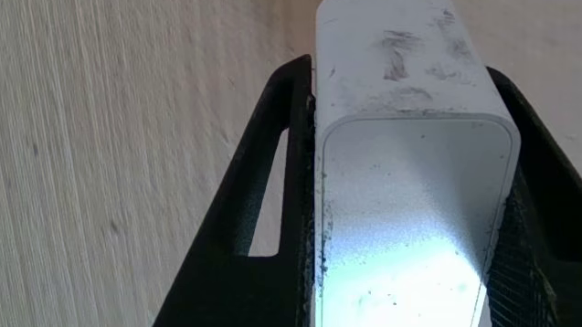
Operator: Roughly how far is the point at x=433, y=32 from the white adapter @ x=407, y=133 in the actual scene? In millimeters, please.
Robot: 27
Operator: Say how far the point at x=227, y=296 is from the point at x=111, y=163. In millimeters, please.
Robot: 110
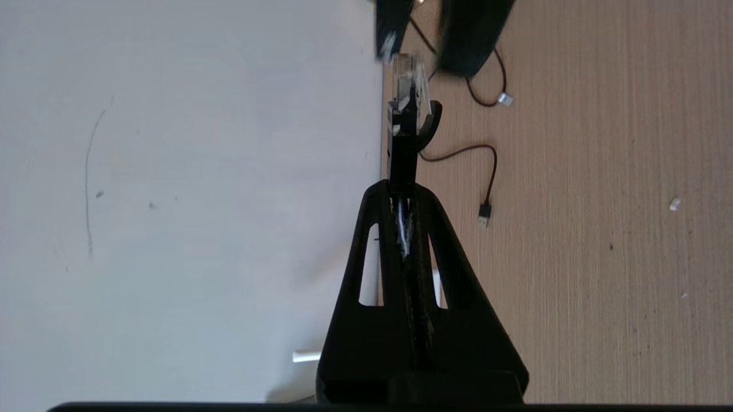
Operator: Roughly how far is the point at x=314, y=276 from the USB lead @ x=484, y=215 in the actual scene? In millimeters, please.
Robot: 246
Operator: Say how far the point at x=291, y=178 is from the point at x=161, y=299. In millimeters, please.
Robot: 214
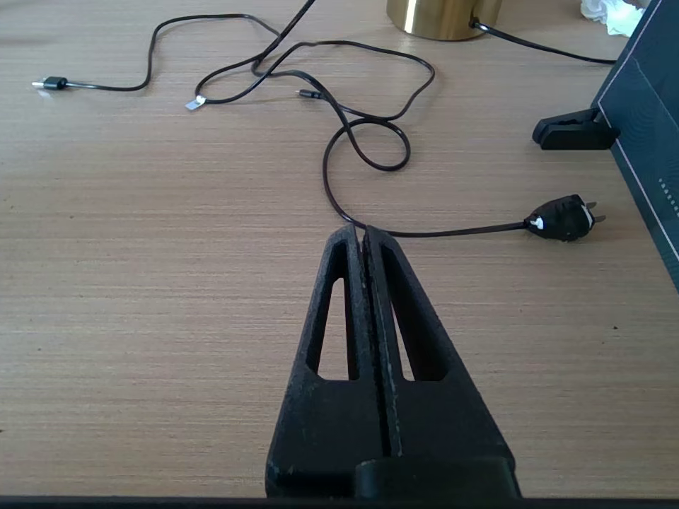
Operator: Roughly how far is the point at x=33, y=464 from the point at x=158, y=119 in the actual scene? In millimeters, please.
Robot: 289
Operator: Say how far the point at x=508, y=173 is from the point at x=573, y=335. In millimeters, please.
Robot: 146
